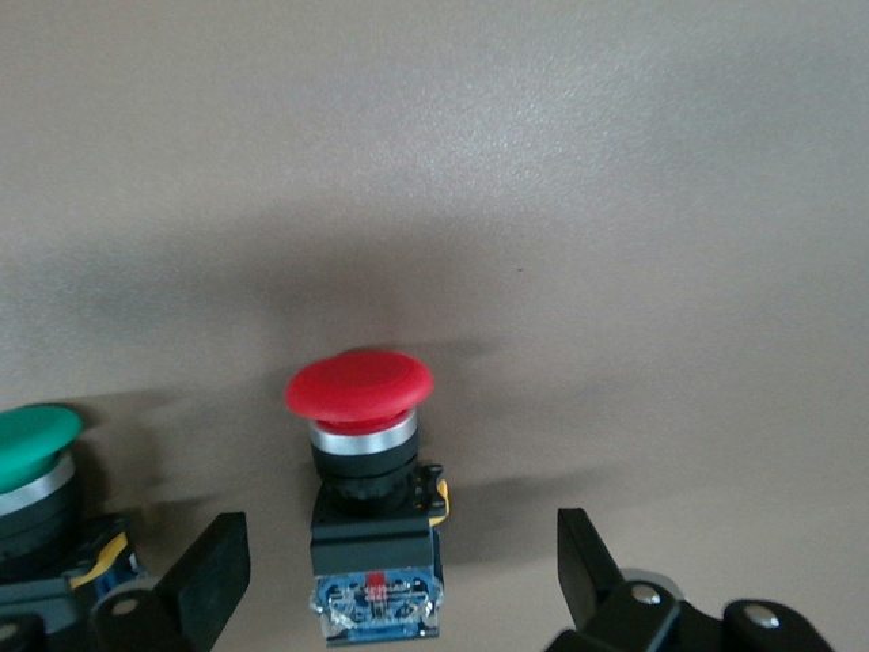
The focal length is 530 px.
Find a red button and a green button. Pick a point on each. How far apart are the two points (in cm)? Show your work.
Red button: pixel (357, 393), depth ~ 13.8 cm
Green button: pixel (37, 431), depth ~ 14.5 cm
Gap across the image ~ 9.1 cm
Depth gap = 14.5 - 13.8 = 0.7 cm
Total distance = sqrt(gap across the image**2 + depth gap**2) = sqrt(9.1**2 + 0.7**2) = 9.1 cm
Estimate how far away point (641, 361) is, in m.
0.166
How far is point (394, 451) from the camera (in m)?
0.142
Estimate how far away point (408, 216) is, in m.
0.153
